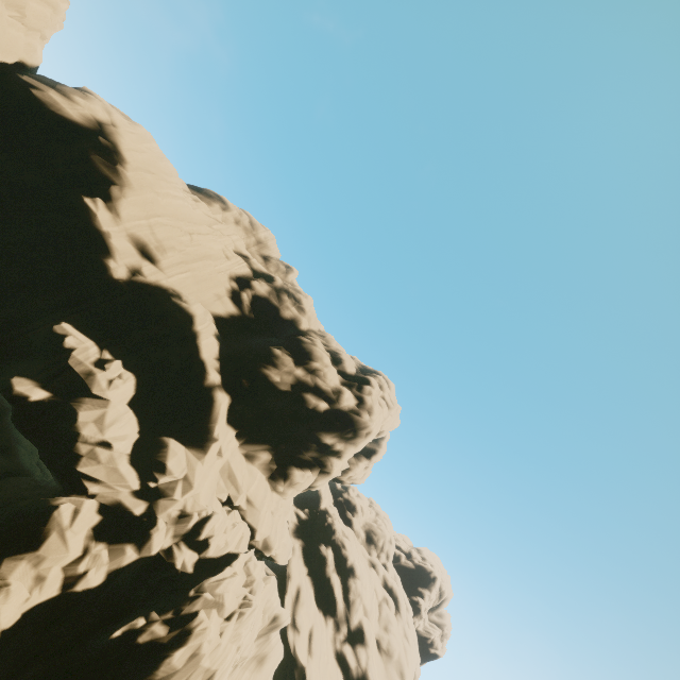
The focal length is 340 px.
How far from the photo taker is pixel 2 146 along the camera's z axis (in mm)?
19688

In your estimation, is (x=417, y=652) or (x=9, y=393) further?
(x=417, y=652)

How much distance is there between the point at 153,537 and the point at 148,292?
14.4 metres

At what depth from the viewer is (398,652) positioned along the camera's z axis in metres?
37.3

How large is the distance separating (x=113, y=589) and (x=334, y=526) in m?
34.4

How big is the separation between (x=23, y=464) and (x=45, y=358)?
554cm

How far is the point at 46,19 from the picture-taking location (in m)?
20.9

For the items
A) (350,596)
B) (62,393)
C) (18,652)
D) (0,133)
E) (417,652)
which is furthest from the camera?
(417,652)

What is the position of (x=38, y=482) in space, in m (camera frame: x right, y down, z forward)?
(-14.70, 6.97, 16.59)

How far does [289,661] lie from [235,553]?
61.2ft

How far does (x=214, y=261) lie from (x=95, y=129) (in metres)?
11.3

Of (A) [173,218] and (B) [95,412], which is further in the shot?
(A) [173,218]

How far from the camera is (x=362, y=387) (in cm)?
3072

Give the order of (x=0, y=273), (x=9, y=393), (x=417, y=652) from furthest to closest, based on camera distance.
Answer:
(x=417, y=652)
(x=0, y=273)
(x=9, y=393)

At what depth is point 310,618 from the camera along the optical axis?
32.2 m

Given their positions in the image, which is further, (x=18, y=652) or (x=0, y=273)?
(x=0, y=273)

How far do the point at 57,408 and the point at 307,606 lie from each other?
97.0 feet

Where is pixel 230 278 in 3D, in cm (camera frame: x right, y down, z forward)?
(-1009, -561, 3120)

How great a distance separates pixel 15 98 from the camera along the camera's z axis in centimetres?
2009

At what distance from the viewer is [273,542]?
21172 millimetres

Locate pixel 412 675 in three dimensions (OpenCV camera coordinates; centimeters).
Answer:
(864, 3981, 4038)

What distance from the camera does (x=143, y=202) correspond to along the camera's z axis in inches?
907

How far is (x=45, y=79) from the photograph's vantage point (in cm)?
2123
